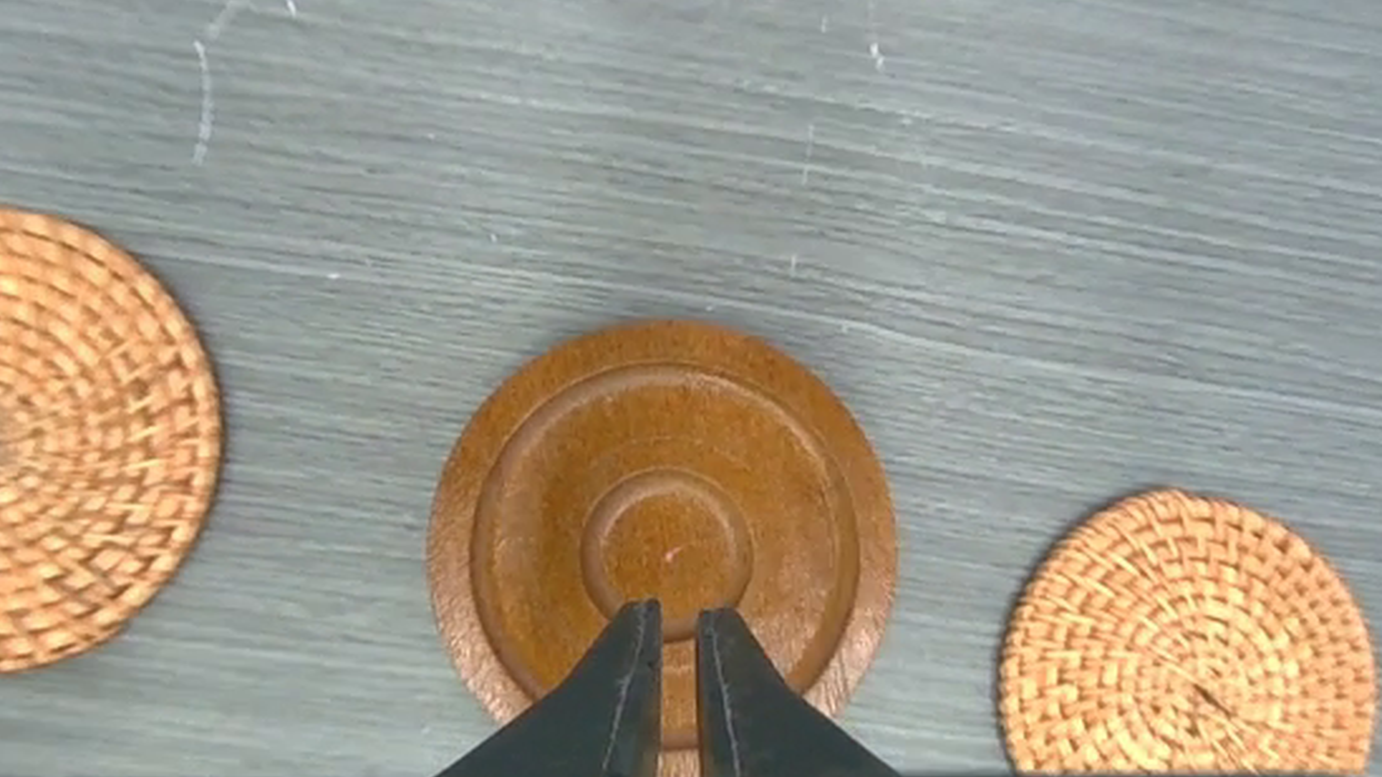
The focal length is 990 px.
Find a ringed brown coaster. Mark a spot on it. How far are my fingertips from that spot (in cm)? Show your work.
Where the fingertips would meet: pixel (675, 627), depth ≈ 14.9 cm
Ringed brown coaster: pixel (56, 414), depth ≈ 22.5 cm
Forward = object depth - fingertip depth = 22.5 - 14.9 = 7.6 cm
Right of the fingertips ≈ -14.3 cm
Down from the fingertips ≈ -3.9 cm
Straight-line distance = √(forward² + right² + down²) = √(7.6² + (-14.3)² + (-3.9)²) = 16.7 cm
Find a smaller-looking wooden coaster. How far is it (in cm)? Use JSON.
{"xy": [1184, 636], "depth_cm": 24.6}
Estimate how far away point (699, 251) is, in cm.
24.4
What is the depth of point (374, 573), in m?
0.24
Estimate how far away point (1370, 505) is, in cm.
25.8
